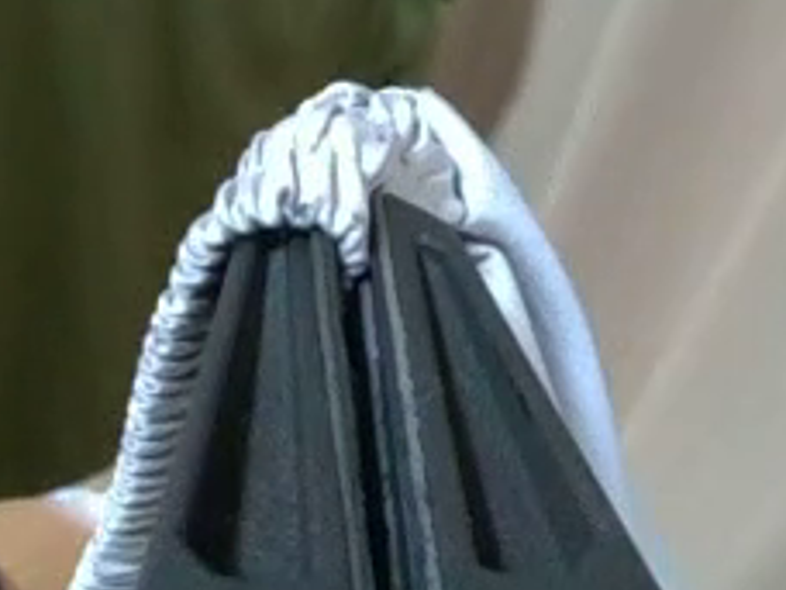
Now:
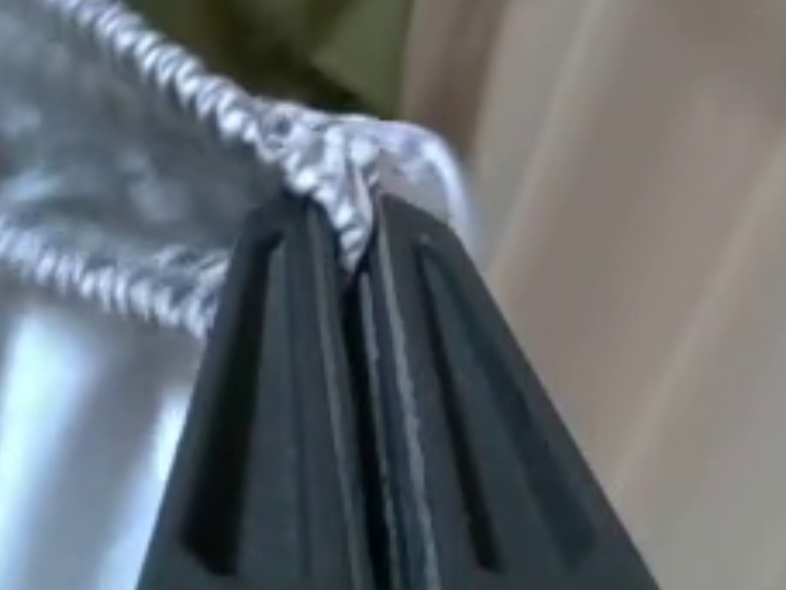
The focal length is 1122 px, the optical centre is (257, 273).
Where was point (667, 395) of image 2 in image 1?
[746, 243]
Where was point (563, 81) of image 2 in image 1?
out of view
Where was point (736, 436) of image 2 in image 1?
out of view
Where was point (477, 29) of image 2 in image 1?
out of view
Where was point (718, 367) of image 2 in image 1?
out of view
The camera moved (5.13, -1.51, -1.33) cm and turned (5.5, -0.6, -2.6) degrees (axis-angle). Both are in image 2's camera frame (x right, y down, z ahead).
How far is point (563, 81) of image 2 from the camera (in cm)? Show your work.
Same point in image 1: out of view, so can't triangulate
Depth ≈ 62.9 cm
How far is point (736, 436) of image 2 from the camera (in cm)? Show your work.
Same point in image 1: out of view, so can't triangulate
Depth ≈ 65.6 cm
